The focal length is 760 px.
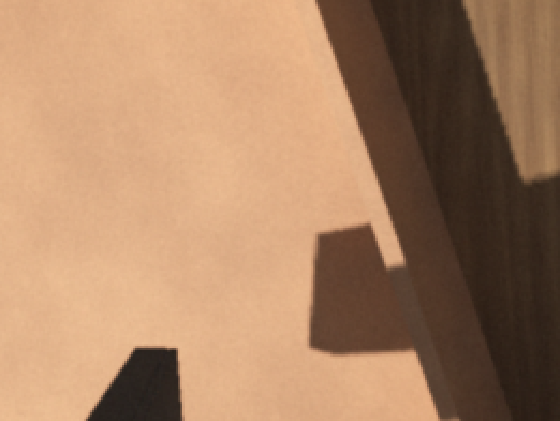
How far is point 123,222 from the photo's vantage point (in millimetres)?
172

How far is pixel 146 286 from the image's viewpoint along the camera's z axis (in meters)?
0.175

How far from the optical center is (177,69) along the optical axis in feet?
0.508

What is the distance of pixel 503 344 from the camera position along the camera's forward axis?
0.142 m

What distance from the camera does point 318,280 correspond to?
0.504ft

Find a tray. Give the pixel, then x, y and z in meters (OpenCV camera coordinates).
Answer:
(76, 123), at (-0.043, -0.019, 0.171)

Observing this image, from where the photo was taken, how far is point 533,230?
0.436 ft
